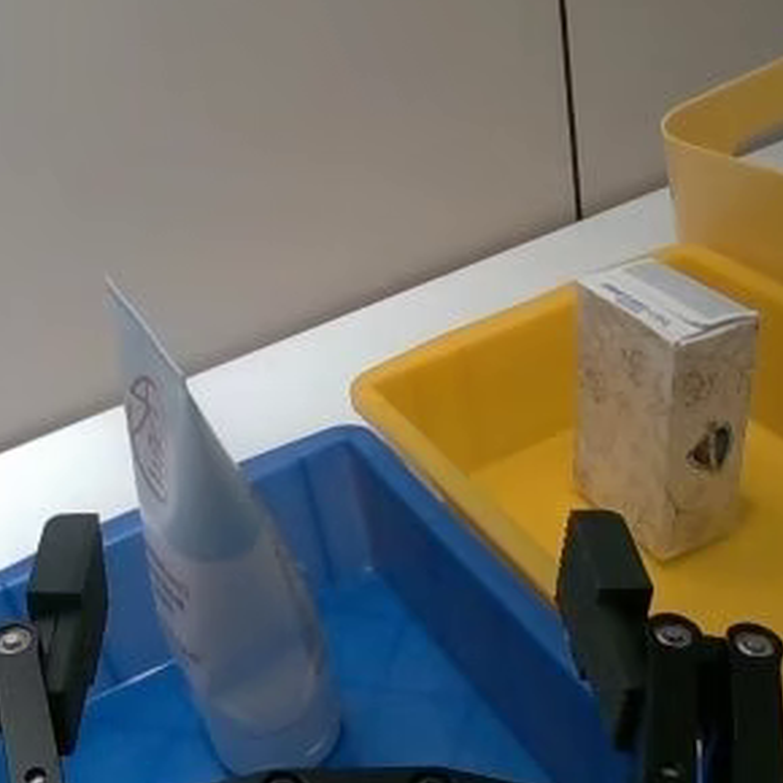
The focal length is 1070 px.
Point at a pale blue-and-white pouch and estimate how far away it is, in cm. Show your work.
Location: (217, 557)
Edge pixels: (146, 554), (260, 504)
Apparent span = sqrt((260 - 146)^2 + (554 - 504)^2) = 124 px
Actual span: about 3.6 cm
Depth = focal length * actual span / apparent span = 1070 * 3.6 / 124 = 31.1 cm
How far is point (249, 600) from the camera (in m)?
0.305
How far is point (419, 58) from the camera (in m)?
0.565
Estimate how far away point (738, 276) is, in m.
0.451
